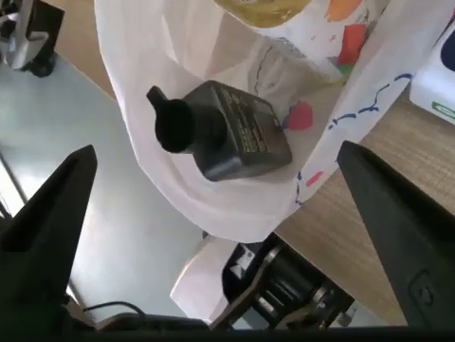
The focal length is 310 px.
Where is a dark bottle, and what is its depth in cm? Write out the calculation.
Position in the image: (235, 133)
Edges: (213, 79), (226, 179)
Apparent size = sqrt((226 - 213)**2 + (179 - 79)**2) = 101 px
Physical size ~ 6.6 cm
Distance from the camera = focal length * physical size / apparent size = 310 * 6.6 / 101 = 20.3 cm
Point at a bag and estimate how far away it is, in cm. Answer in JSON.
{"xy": [135, 77], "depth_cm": 18.7}
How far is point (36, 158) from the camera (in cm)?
218.1
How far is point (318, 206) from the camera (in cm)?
25.2
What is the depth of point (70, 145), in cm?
194.5
